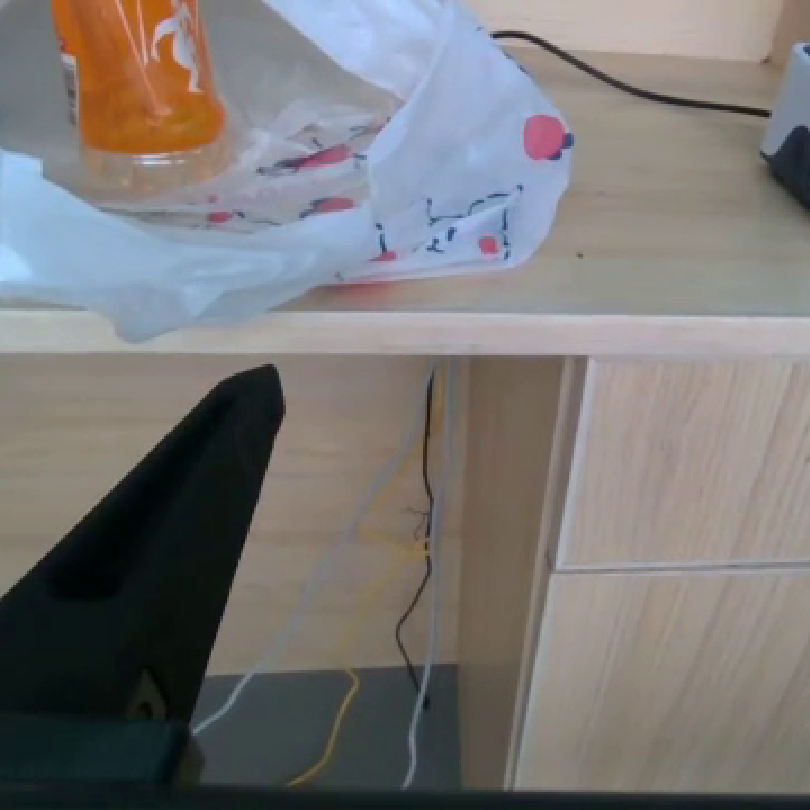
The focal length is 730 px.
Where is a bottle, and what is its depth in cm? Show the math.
Position in the image: (147, 104)
Edge pixels: (70, 103), (212, 76)
Apparent size = sqrt((212 - 70)^2 + (103 - 76)^2) = 145 px
Real size: about 6.4 cm
Distance = focal length * real size / apparent size = 730 * 6.4 / 145 = 32.2 cm
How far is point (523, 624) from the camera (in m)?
0.429
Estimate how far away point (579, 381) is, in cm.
30.8
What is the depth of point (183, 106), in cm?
33.6
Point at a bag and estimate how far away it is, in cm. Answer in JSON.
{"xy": [397, 178], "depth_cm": 27.3}
